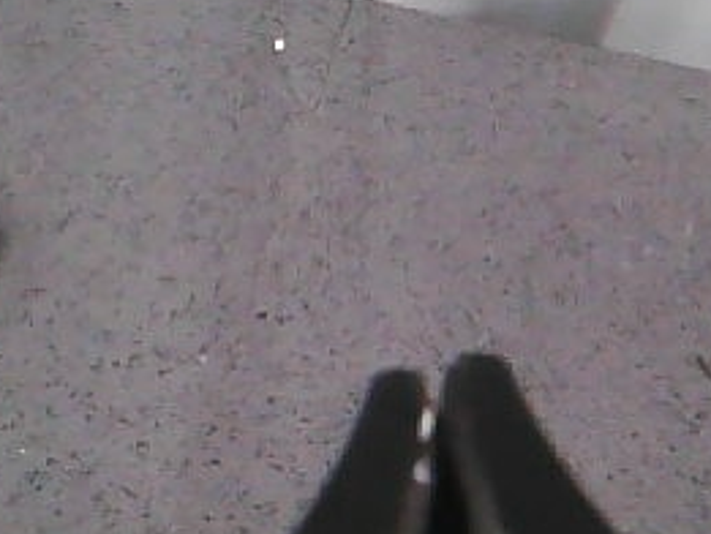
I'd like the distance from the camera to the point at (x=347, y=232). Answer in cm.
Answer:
52.4 cm.
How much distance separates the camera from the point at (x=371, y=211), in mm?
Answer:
534 mm.
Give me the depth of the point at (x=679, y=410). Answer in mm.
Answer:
483 mm.
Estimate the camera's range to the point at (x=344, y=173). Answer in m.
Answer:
0.547 m.
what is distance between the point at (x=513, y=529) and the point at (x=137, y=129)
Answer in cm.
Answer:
47.8 cm.
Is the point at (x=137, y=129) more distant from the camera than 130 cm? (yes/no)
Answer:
No.
